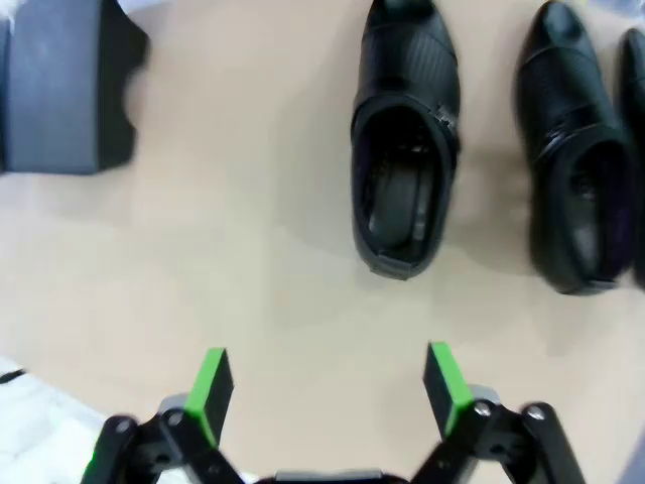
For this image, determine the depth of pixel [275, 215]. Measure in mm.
I'd say 347 millimeters.

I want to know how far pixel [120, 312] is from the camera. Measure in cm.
The depth is 41.1 centimeters.

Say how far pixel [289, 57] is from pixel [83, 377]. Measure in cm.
Somewhere around 52.4 centimeters.

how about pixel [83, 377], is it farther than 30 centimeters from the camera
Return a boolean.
True

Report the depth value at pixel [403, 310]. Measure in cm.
33.1 centimeters or so.

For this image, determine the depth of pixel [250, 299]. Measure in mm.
Roughly 365 millimeters from the viewpoint.

